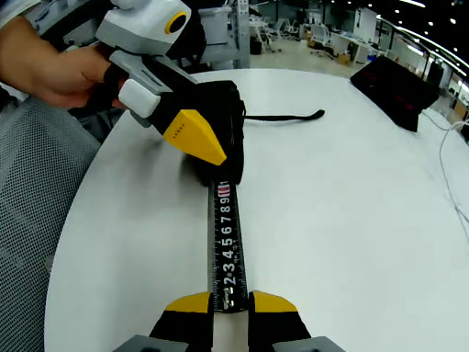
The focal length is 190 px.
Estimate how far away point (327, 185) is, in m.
0.190
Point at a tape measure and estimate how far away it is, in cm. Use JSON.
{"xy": [228, 285], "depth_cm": 11.4}
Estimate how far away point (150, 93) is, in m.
0.122
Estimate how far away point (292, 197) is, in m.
0.184
